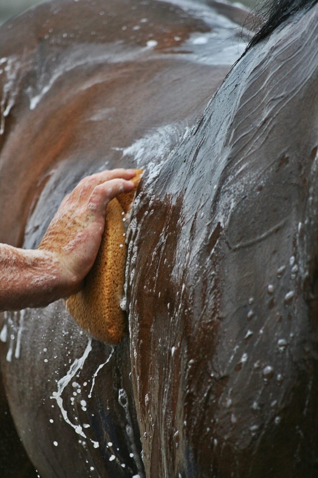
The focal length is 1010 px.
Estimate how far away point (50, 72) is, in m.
1.56
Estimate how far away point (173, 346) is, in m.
0.97
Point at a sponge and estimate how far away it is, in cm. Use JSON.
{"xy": [106, 277], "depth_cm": 109.8}
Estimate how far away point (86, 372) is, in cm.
115.7
